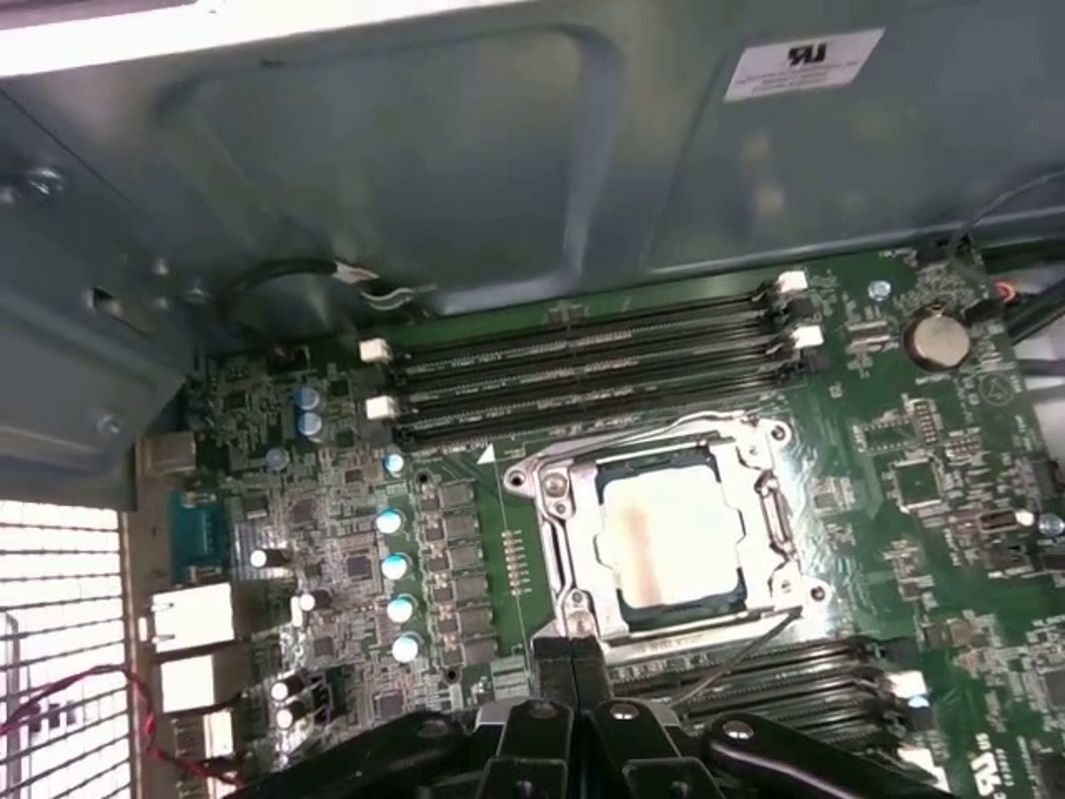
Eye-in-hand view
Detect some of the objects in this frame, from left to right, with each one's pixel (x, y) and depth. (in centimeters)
1. black cable: [260, 273]; 18.5 cm
2. green motherboard: [366, 478]; 23.0 cm
3. black RAM slot: [584, 410]; 23.3 cm
4. black RAM slot: [584, 353]; 23.8 cm
5. black RAM slot: [599, 388]; 23.7 cm
6. silver CPU processor: [674, 536]; 21.9 cm
7. black RAM slot: [686, 367]; 23.8 cm
8. black RAM slot: [721, 698]; 21.3 cm
9. black RAM slot: [739, 679]; 21.4 cm
10. black RAM slot: [797, 708]; 21.2 cm
11. black RAM slot: [799, 656]; 21.7 cm
12. black RAM slot: [821, 713]; 21.1 cm
13. black RAM slot: [854, 736]; 20.8 cm

